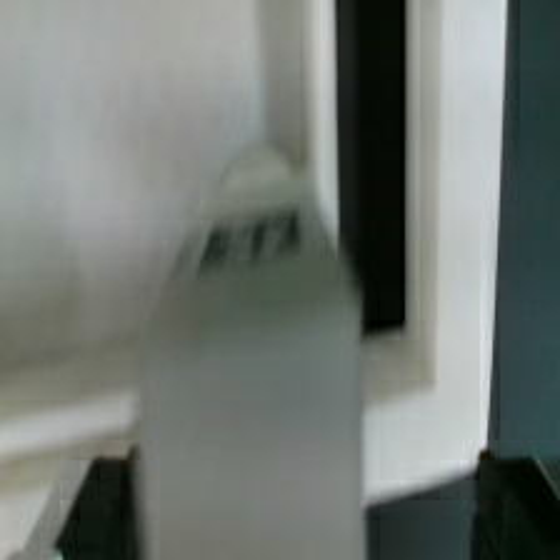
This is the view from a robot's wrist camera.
(1) Which sits further from the lens, pixel 498,68 or pixel 126,176?
Solution: pixel 126,176
(2) Which sits further from the lens, pixel 446,261 or pixel 368,263?
Solution: pixel 368,263
(3) Looking at this photo, what's the depth of the tabletop at 101,201, in centimetres?
Solution: 14.2 cm
